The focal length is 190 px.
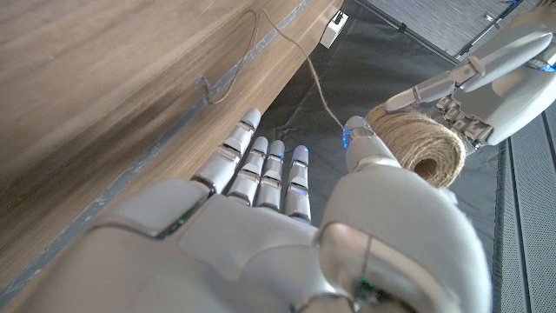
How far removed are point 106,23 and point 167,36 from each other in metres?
0.044

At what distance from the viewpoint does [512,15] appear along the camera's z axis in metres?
1.393

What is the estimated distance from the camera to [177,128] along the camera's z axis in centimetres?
22.6

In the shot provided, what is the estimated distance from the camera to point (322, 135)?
0.599 metres

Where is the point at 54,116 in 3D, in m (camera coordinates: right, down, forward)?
(-0.131, -0.025, 0.112)

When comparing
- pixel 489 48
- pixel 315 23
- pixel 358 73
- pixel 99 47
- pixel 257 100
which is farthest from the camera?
pixel 358 73

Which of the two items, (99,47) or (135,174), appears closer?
(99,47)

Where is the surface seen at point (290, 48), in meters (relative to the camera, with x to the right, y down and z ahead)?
(0.022, -0.255, 0.465)

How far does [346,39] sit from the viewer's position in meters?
0.845

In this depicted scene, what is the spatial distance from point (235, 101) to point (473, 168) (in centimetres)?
87.8

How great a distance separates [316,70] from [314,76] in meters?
0.042

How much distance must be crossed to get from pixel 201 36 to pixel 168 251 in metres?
0.188

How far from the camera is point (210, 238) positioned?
0.200 ft

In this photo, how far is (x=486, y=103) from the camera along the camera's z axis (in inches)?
7.81

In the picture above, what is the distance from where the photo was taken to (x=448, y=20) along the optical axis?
5.113 feet

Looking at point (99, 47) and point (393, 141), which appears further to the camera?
point (393, 141)

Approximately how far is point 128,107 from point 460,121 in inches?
13.27

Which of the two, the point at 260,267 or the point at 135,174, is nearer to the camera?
the point at 260,267

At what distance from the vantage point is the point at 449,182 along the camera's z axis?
0.178m

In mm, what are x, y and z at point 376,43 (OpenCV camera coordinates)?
(426, -496, 864)

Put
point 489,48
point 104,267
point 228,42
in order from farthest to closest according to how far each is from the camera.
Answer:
point 228,42 > point 489,48 > point 104,267

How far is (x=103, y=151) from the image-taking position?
0.154 m

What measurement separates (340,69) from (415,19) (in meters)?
1.490
